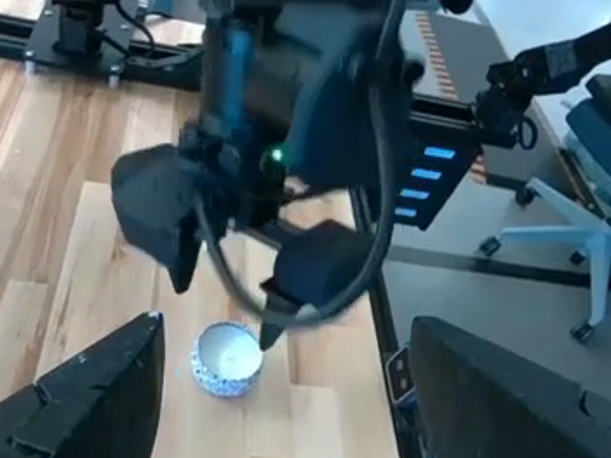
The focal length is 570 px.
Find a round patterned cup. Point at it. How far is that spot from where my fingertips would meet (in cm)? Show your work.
Where the fingertips would meet: at (290, 351), depth: about 11.0 cm
Round patterned cup: at (225, 350), depth: about 49.6 cm
Forward = object depth - fingertip depth = 49.6 - 11.0 = 38.6 cm
Right of the fingertips: about -2.2 cm
Down from the fingertips: about 6.7 cm
Straight-line distance = sqrt(forward^2 + right^2 + down^2) = sqrt(38.6^2 + (-2.2)^2 + 6.7^2) = 39.2 cm
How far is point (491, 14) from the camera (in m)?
3.218
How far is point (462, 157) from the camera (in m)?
0.872
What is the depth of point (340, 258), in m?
0.308
